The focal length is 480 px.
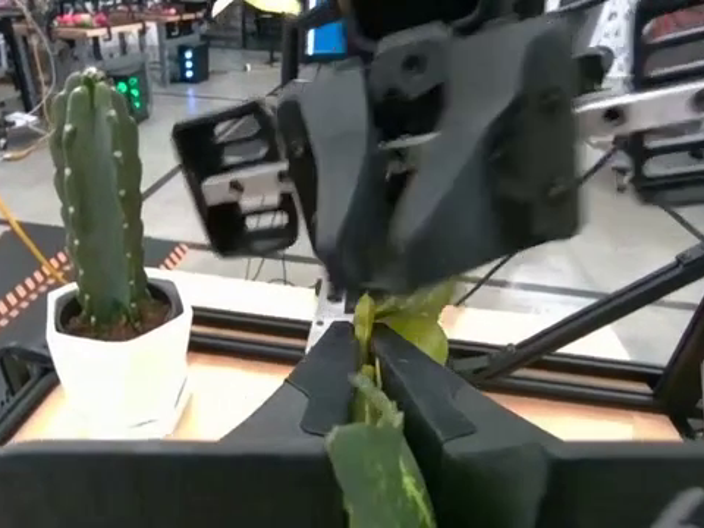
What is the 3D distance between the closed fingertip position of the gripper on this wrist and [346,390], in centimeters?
3.6

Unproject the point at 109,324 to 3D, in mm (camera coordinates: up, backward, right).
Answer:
(-58, -430, -230)

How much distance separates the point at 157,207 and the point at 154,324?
2.77 m

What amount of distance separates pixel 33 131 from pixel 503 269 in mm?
4087

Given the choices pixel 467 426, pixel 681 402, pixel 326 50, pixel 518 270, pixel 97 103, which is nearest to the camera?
pixel 467 426

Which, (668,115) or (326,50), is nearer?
(668,115)

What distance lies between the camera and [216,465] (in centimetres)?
3.4

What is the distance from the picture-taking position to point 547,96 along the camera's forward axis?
126 millimetres

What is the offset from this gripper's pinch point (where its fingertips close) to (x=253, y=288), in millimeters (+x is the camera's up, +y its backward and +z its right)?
(-18, -634, -159)

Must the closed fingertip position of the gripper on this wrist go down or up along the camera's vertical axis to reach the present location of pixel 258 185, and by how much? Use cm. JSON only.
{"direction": "up", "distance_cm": 5.0}

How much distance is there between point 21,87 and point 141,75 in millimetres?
1182

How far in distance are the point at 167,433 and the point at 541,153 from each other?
0.48 m

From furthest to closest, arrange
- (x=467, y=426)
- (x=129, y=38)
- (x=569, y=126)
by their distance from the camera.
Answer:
1. (x=129, y=38)
2. (x=569, y=126)
3. (x=467, y=426)

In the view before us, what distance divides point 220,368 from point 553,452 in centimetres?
58.8

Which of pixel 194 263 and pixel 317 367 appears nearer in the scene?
pixel 317 367

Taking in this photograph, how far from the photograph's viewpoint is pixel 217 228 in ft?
0.61

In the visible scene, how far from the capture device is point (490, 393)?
23.66 inches

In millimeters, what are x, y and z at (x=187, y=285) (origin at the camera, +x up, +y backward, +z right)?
(-34, -733, -262)

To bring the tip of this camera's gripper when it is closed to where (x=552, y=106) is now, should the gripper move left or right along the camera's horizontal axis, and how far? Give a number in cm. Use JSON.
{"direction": "right", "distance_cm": 5.0}

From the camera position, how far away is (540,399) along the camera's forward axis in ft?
1.96

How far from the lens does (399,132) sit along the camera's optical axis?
15.4 centimetres

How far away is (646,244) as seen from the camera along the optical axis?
121.09 inches

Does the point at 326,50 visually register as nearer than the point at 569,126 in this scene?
No

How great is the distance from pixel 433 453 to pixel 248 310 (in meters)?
0.65

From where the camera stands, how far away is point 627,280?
8.645 ft

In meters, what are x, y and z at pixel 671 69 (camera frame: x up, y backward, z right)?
(0.056, -0.143, 0.091)

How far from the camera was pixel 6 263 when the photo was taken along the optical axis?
2254 mm
